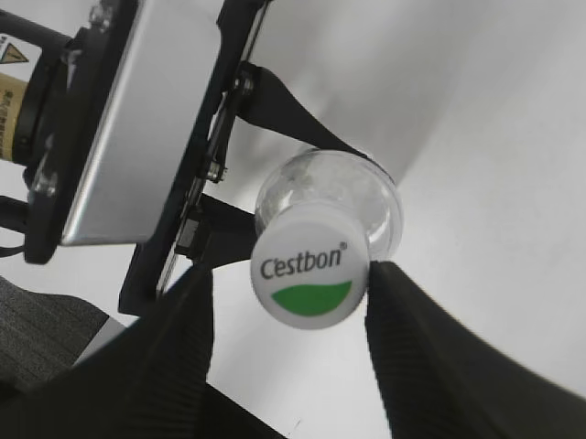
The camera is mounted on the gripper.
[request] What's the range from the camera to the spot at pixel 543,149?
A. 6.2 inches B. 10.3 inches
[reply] B
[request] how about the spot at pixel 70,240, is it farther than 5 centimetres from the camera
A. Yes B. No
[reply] A
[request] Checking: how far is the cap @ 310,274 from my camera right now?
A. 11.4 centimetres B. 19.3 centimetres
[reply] A
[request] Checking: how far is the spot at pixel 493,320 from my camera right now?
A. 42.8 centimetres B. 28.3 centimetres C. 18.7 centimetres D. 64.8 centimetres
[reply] B
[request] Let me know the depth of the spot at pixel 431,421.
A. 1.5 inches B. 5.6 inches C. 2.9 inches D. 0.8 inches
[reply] C
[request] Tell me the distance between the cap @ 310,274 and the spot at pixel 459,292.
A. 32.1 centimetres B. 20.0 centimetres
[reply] B
